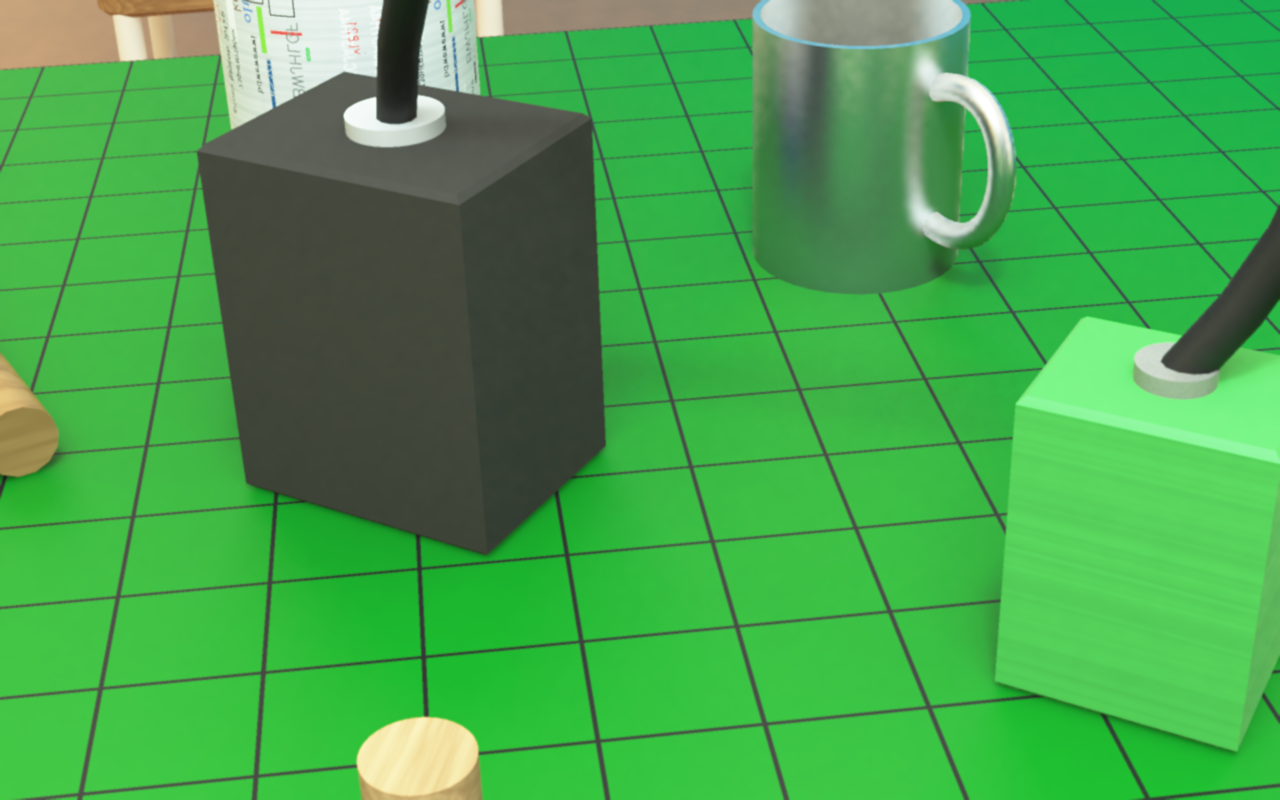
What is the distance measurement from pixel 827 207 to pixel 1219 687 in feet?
0.934

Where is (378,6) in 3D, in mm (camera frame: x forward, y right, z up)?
(633, -85, 127)

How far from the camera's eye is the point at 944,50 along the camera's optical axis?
27.82 inches

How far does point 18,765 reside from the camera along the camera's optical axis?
514 millimetres

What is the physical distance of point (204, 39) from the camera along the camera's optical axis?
331.0 cm

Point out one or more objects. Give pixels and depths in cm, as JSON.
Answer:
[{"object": "mug", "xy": [868, 143], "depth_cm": 71.3}]

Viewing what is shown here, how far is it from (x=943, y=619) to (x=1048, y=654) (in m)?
0.047

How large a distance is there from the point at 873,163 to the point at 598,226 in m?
0.136

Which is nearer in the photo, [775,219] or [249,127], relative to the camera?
[249,127]

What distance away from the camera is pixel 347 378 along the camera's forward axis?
0.587 metres

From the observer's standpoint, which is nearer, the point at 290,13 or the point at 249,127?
the point at 249,127

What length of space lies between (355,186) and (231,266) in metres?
0.062

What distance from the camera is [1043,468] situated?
49.2 cm

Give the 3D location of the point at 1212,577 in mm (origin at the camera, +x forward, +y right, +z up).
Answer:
(482, 141, -44)

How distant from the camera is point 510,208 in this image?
1.834 ft

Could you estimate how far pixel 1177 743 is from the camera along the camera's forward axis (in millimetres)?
508

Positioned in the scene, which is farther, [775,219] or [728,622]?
[775,219]

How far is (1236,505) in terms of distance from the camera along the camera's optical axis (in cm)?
47.0
